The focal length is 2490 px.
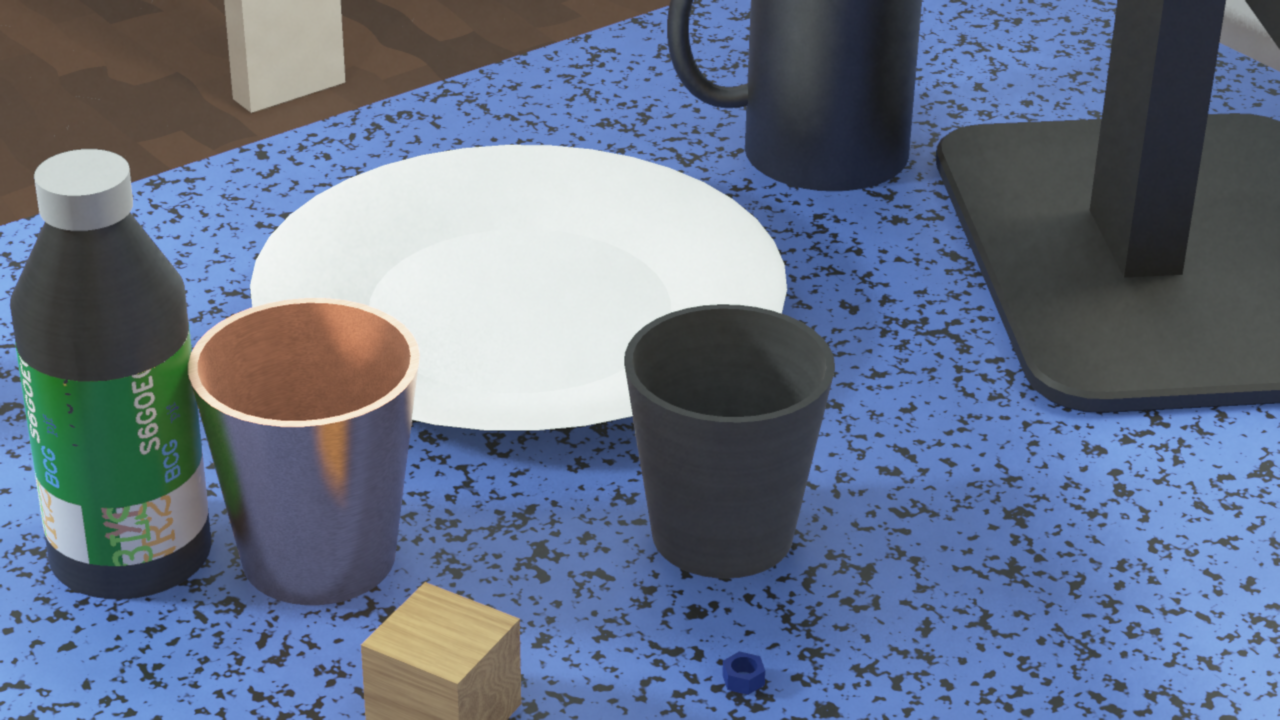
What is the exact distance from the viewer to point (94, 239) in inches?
31.56

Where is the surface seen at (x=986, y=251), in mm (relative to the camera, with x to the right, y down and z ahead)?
(145, -46, 1046)

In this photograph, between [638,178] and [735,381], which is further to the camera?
[638,178]

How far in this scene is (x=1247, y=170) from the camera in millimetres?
1106

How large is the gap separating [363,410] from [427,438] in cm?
13.3

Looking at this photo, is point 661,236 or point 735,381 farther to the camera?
point 661,236

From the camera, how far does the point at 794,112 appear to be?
1.088 meters

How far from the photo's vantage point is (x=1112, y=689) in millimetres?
833

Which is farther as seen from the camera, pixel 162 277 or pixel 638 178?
pixel 638 178

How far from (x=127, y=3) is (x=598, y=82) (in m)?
1.738

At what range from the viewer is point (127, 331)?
808mm

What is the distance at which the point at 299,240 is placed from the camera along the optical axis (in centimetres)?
103.3

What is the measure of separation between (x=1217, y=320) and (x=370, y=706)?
39.8 cm

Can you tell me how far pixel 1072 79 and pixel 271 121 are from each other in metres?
1.514

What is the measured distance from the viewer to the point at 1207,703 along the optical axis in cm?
82.8

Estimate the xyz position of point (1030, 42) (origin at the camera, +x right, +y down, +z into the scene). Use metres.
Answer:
(0.193, -0.157, 1.230)

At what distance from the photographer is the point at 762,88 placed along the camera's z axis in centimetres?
109.7
